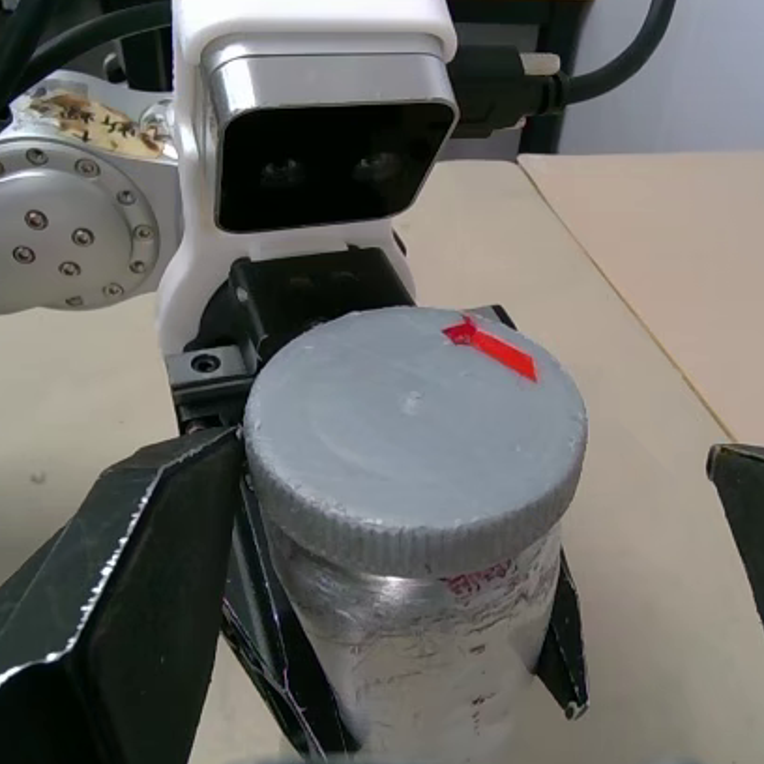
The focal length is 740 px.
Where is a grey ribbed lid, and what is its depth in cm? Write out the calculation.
Position in the image: (409, 455)
Opposite edges: (246, 441), (585, 441)
Size in pixels = 585 - 246 = 339 px
Physical size ≈ 4.4 cm
Distance from the camera = focal length * physical size / size in pixels = 740 * 4.4 / 339 = 9.6 cm
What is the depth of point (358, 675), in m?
0.11
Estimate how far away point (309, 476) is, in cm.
9.0
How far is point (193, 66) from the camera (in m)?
0.12
